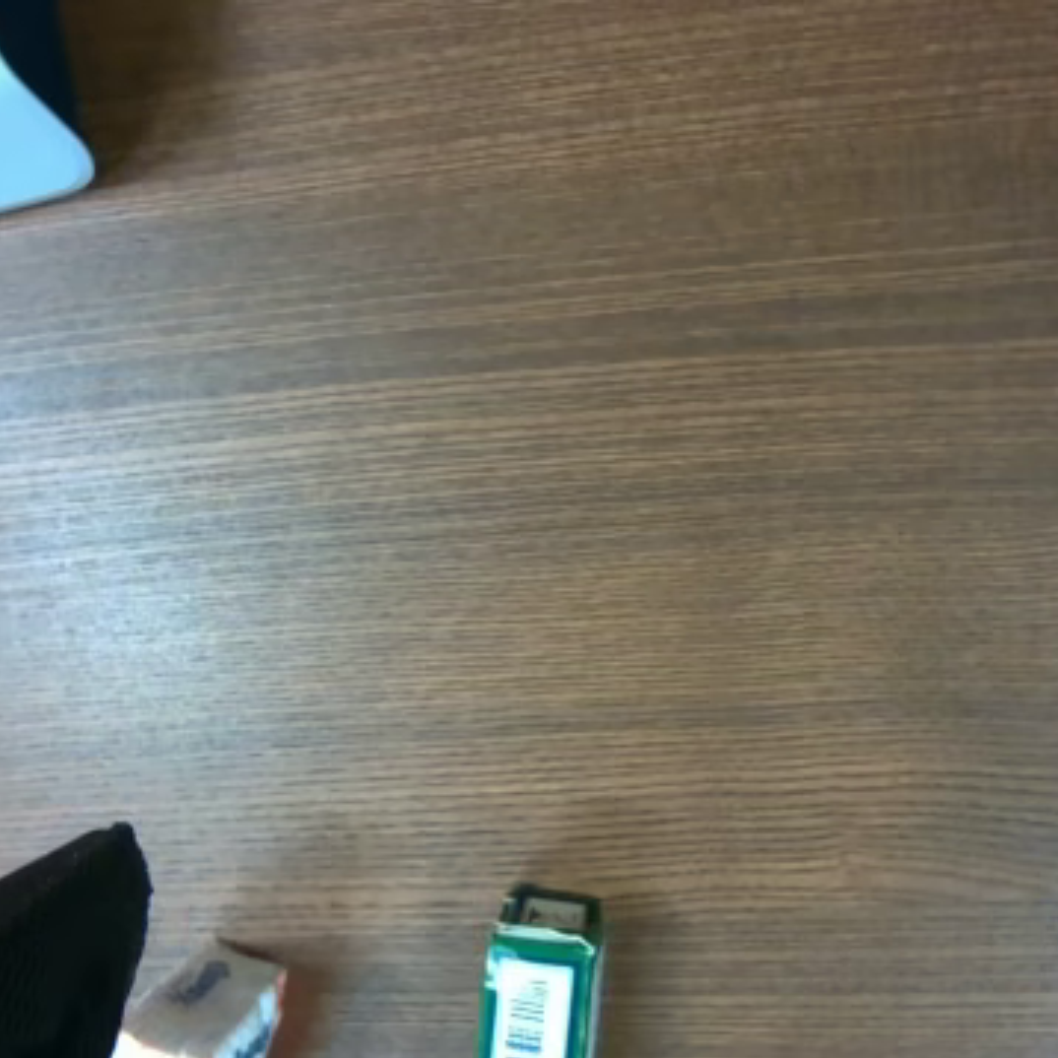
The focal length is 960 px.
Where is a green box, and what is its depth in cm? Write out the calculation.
Pixel: (539, 1021)
Endpoints: (487, 972), (599, 982)
Size in pixels = √((599 - 487)² + (982 - 972)²) = 112 px
Physical size ≈ 2.7 cm
Distance = focal length · physical size / size in pixels = 960 · 2.7 / 112 = 23.1 cm
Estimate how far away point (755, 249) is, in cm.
26.1
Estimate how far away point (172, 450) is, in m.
0.274
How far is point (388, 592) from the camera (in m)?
0.266
